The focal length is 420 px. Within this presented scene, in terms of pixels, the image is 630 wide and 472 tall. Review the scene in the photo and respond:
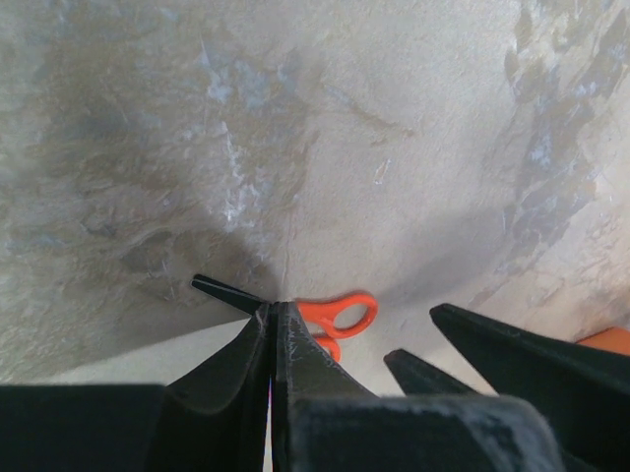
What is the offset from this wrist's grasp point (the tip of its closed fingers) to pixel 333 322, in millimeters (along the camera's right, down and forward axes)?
(20, 10, 31)

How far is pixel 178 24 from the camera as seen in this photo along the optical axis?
94mm

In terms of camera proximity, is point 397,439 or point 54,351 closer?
point 397,439

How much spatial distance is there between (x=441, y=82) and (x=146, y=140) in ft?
0.334

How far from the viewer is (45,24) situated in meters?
0.081

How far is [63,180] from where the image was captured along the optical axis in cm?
9.5

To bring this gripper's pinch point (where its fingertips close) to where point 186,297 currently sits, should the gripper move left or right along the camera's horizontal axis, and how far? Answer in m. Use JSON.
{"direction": "left", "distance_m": 0.028}

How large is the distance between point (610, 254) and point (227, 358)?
0.363 m

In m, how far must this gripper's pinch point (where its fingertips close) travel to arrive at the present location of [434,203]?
0.081

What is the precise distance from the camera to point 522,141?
0.195m

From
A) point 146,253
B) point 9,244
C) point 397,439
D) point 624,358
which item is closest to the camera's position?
point 397,439

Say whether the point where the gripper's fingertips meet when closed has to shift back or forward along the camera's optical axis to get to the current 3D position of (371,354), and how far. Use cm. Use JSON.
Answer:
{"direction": "forward", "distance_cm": 6.3}

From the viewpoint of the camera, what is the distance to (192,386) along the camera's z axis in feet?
0.250

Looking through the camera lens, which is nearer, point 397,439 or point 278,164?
point 397,439

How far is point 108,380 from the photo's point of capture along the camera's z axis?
5.07 inches

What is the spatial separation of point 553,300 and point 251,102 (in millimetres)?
301

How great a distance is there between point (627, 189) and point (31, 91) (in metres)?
0.350

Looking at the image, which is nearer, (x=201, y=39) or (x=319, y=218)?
(x=201, y=39)

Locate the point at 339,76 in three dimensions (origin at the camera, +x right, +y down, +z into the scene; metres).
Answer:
(0.007, -0.047, 0.124)

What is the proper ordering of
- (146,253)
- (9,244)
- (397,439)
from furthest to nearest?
(146,253) → (9,244) → (397,439)

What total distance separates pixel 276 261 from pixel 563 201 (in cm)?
19.3

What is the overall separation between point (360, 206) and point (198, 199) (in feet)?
0.203

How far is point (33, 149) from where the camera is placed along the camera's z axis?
0.293 feet

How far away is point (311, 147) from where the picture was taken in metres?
0.131

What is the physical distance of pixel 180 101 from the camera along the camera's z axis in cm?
10.2

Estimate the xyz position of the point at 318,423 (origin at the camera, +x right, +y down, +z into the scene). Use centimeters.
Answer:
(0.0, 1.4, 3.2)

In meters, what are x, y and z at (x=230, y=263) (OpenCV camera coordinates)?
(-0.027, 0.009, 0.134)
